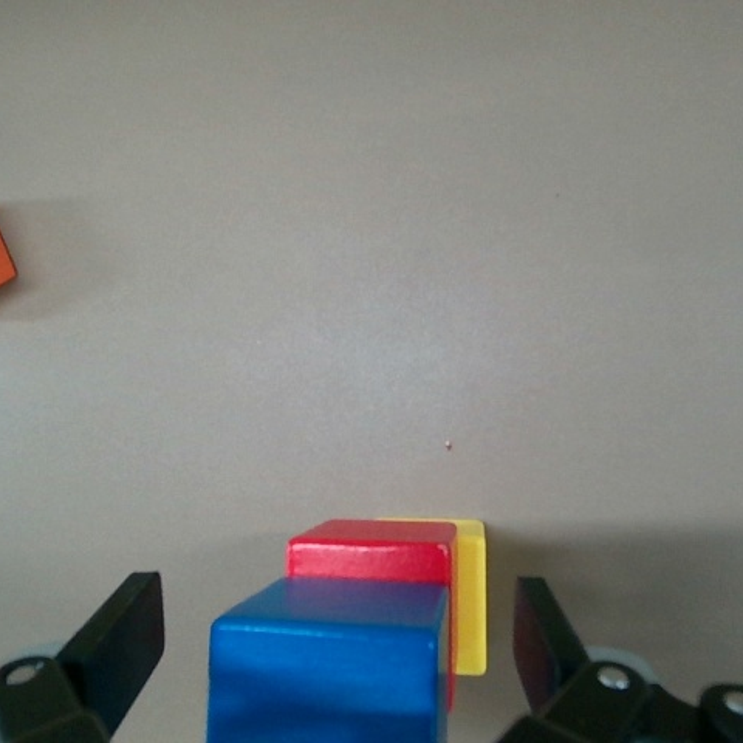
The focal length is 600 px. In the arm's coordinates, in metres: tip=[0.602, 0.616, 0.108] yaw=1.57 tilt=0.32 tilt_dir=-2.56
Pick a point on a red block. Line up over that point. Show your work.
Red block: at (344, 548)
Going straight down, the gripper lands at: (345, 591)
Offset right in the picture ≈ -0.003 m
Offset up in the picture ≈ 0.010 m
Picture right, in the arm's axes = (cos(yaw), sin(yaw)) = (cos(1.57), sin(1.57)) = (0.001, 1.000)
Picture up, in the arm's axes = (-sin(yaw), cos(yaw)) = (-1.000, 0.001)
Move = offset right × picture right + offset up × picture up = -0.003 × (0.001, 1.000) + 0.010 × (-1.000, 0.001) = (-0.010, -0.003) m
New position = tip + move = (0.602, 0.616) + (-0.010, -0.003) = (0.592, 0.613) m
Length of the move = √((-0.010)² + (-0.003)²) = 0.010 m
Lined up before moving (within 0.02 m)? 0.010 < 0.02, so yes
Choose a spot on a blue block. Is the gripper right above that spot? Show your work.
Blue block: at (321, 658)
Going straight down, the gripper lands at: (345, 591)
Offset right in the picture ≈ 0.005 m (as if seen from straight overhead; perspective puts the point's pixel left of the landing spot)
Offset up in the picture ≈ -0.005 m
Picture right, in the arm's axes = (cos(yaw), sin(yaw)) = (cos(1.57), sin(1.57)) = (0.001, 1.000)
Picture up, in the arm's axes = (-sin(yaw), cos(yaw)) = (-1.000, 0.001)
Move = offset right × picture right + offset up × picture up = 0.005 × (0.001, 1.000) + (-0.005) × (-1.000, 0.001) = (0.005, 0.005) m
New position = tip + move = (0.602, 0.616) + (0.005, 0.005) = (0.607, 0.621) m
Length of the move = √(0.005² + 0.005²) = 0.007 m
Lined up (within 0.02 m)? 0.007 < 0.02, so yes
